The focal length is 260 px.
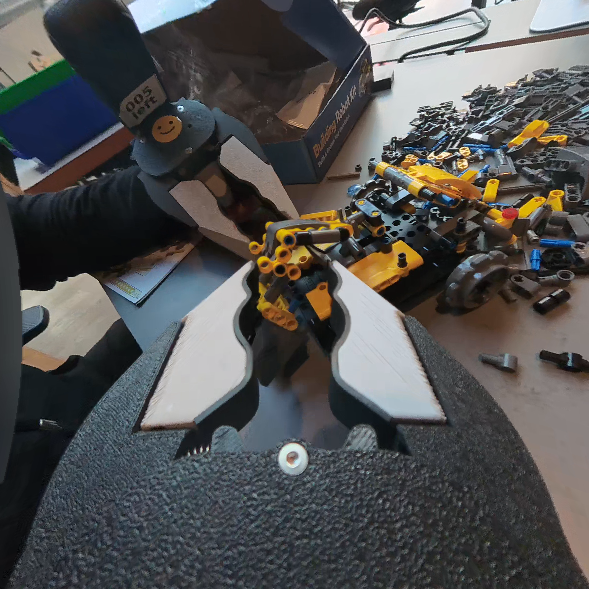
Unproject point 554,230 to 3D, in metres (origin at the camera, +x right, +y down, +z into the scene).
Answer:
(0.173, -0.042, 0.174)

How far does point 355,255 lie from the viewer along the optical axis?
16.6cm

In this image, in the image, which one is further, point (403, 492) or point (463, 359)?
point (463, 359)

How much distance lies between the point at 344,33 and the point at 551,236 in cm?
32.5

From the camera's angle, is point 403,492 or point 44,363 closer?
point 403,492

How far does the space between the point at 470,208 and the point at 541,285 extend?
2.47 inches

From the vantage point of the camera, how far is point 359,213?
161mm

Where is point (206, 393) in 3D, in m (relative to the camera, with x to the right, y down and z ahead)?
(-0.023, 0.026, 0.069)

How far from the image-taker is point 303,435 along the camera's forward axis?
161mm

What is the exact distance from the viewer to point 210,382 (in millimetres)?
72

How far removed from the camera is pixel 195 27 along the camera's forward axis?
303mm

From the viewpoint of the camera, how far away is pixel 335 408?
0.08 metres

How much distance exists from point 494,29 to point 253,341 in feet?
1.91

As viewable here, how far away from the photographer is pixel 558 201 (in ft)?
0.60

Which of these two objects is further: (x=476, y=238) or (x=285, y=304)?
(x=476, y=238)

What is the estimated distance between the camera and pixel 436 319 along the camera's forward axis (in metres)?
0.17

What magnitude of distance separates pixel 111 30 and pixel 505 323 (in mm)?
281

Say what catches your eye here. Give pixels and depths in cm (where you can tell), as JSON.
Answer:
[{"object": "open dark blue carton", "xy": [287, 88], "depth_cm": 34.4}, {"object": "printed booklet", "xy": [140, 275], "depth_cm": 33.3}, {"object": "vehicle", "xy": [338, 248]}]
